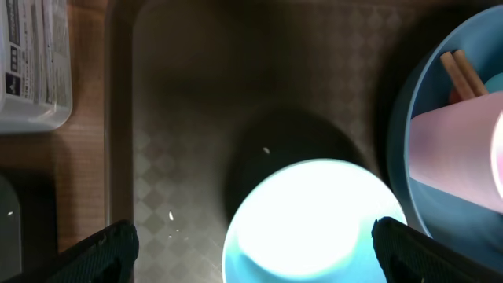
the bowl located at (315,224) offset from the gripper tips along pointing direction ... 8 cm.
